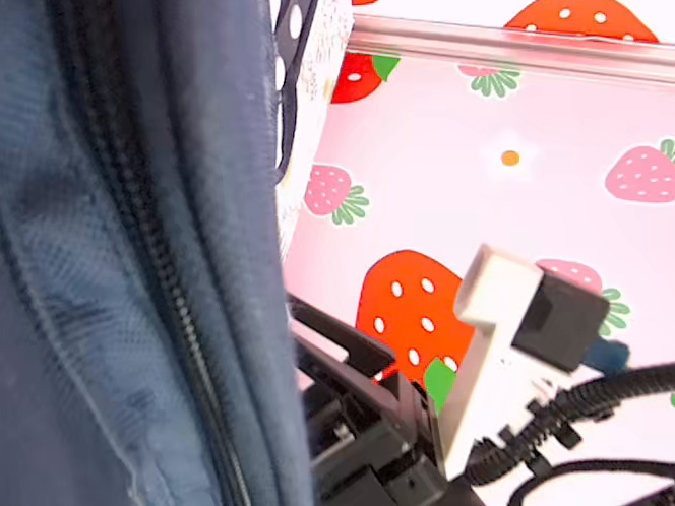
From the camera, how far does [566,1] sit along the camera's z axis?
85.3 cm

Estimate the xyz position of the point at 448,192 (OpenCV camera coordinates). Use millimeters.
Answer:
(115, -69, 901)

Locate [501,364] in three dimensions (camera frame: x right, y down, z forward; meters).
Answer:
(0.053, 0.037, 0.287)

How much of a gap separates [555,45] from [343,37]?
239 mm

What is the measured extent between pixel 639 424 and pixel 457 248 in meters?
0.226

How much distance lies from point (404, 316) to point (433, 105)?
25.3 centimetres

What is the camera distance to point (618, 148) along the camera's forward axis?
2.959ft

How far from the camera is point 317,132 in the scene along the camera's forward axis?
0.850 metres

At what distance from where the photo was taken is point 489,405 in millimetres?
296

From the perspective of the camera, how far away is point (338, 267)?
886mm

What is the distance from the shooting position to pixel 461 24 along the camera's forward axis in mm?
919

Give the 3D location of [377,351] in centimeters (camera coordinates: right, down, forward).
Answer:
(1.3, 4.1, 33.6)

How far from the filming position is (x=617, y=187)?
89.0 cm

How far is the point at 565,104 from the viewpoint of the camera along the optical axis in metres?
0.918

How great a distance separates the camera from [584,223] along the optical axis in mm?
883
